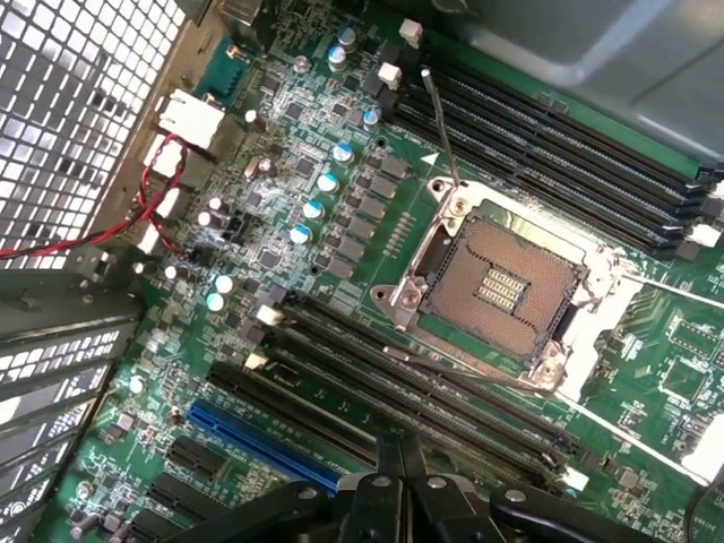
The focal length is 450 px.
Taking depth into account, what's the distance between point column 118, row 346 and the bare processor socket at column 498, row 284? 17.9 centimeters
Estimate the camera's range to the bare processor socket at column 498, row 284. 20.4 centimeters
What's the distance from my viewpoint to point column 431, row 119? 20.5 centimeters
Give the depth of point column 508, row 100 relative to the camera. 19.9 centimeters
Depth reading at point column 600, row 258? 20.2 centimeters
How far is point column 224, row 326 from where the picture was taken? 21.2 centimeters
